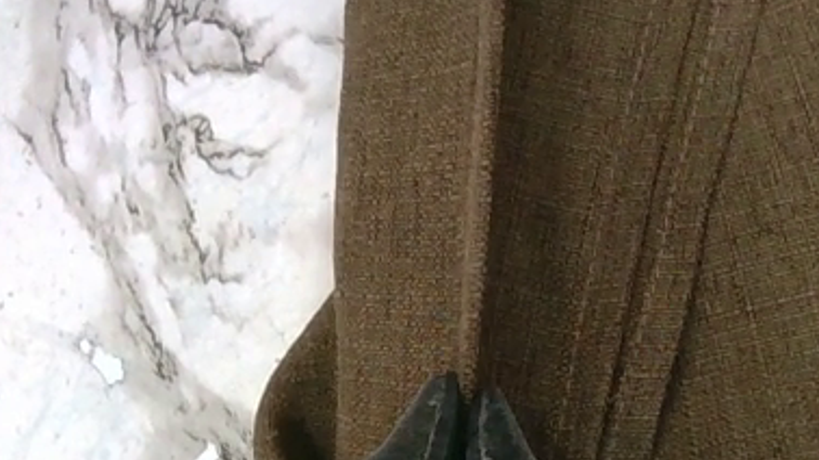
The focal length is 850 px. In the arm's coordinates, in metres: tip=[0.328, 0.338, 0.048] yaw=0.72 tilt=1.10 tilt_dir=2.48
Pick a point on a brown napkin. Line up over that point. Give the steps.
Brown napkin: at (763, 148)
Spot straight below the gripper: (522, 416)
Error right in the picture ≈ 0.051 m
Error up in the picture ≈ 0.048 m
Picture right, in the arm's axes = (cos(yaw), sin(yaw)) = (cos(0.72), sin(0.72)) = (0.752, 0.659)
Picture up, in the arm's axes = (-sin(yaw), cos(yaw)) = (-0.659, 0.752)
Move = error right × picture right + error up × picture up = 0.051 × (0.752, 0.659) + 0.048 × (-0.659, 0.752) = (0.007, 0.070) m
New position = tip + move = (0.328, 0.338) + (0.007, 0.070) = (0.335, 0.408) m
Distance to move = √(0.007² + 0.070²) = 0.070 m
Lined up to begin with (within 0.02 m)? 0.070 ≥ 0.02, so no
